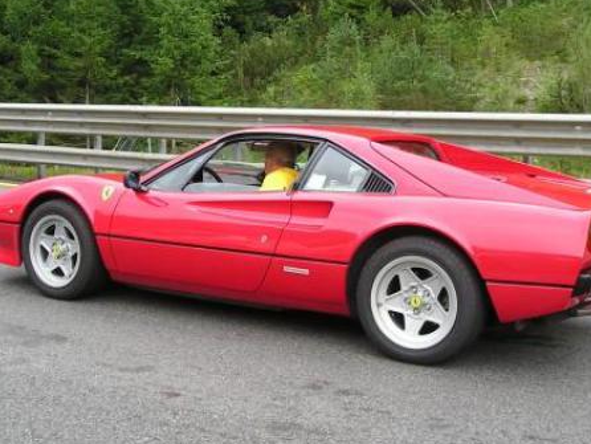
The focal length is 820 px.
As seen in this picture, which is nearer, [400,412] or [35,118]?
[400,412]

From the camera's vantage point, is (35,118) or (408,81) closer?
(35,118)

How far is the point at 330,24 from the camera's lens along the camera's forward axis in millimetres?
31662

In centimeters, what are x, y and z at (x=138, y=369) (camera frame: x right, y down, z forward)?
(-76, 71, 399)

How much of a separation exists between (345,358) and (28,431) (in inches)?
62.6

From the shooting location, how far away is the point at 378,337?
4115mm

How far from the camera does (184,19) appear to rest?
26684 millimetres

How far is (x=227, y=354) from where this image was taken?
4225mm

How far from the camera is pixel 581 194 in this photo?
4.21 meters

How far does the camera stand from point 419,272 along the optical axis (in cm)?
409

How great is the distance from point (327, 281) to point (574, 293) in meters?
1.22

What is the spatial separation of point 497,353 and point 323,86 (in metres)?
15.4

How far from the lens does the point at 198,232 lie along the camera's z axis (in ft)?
15.3

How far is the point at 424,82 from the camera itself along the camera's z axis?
16.1m

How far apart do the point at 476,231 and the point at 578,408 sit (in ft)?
2.97

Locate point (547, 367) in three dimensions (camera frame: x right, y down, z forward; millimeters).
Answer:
(1236, 713, 4031)

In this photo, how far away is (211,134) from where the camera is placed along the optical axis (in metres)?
10.3

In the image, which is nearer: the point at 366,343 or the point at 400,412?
the point at 400,412

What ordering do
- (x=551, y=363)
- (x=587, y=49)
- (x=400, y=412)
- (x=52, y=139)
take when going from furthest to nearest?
(x=52, y=139)
(x=587, y=49)
(x=551, y=363)
(x=400, y=412)

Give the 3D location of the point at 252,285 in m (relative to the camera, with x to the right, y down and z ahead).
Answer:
(-0.24, 0.35, 4.52)

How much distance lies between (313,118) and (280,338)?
17.3ft

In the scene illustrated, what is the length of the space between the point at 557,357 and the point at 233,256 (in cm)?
178

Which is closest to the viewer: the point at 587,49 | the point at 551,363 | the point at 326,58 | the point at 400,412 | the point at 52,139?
the point at 400,412
